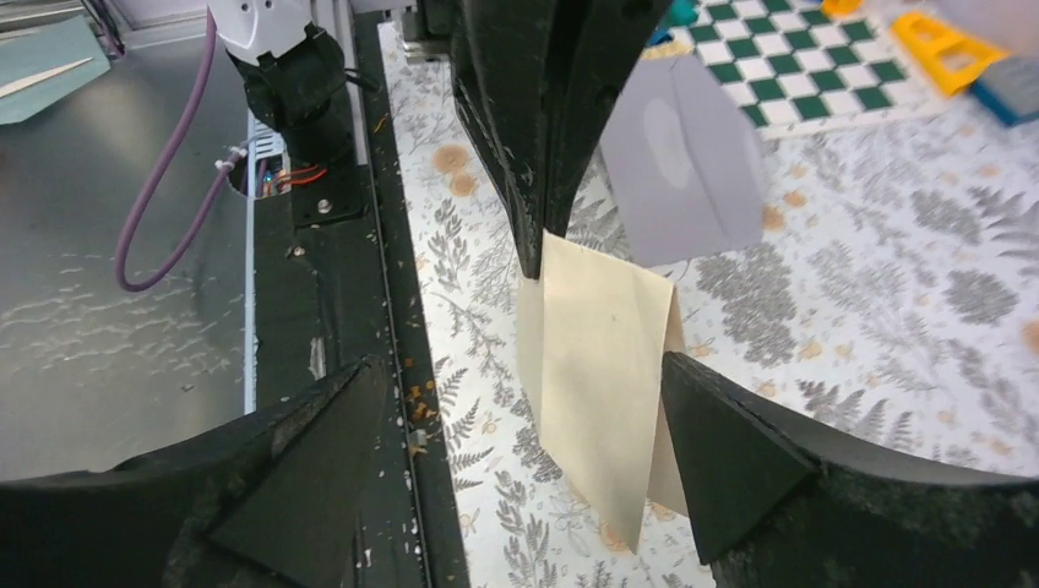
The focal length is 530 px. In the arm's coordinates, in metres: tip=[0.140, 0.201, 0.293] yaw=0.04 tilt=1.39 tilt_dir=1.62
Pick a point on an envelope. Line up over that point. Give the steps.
Envelope: at (686, 161)
Going straight down, the gripper lands at: (540, 510)
Error right in the picture ≈ 0.149 m
Error up in the picture ≈ 0.319 m
Picture right, in the arm's axes = (cos(yaw), sin(yaw)) = (cos(0.04), sin(0.04)) = (0.999, 0.040)
Picture up, in the arm's axes = (-sin(yaw), cos(yaw)) = (-0.040, 0.999)
Move = error right × picture right + error up × picture up = 0.149 × (0.999, 0.040) + 0.319 × (-0.040, 0.999) = (0.136, 0.325) m
Goal = tip + move = (0.140, 0.201) + (0.136, 0.325) = (0.276, 0.526) m
Distance to move = √(0.136² + 0.325²) = 0.352 m
Lined up before the move (within 0.02 m)? 0.352 ≥ 0.02, so no
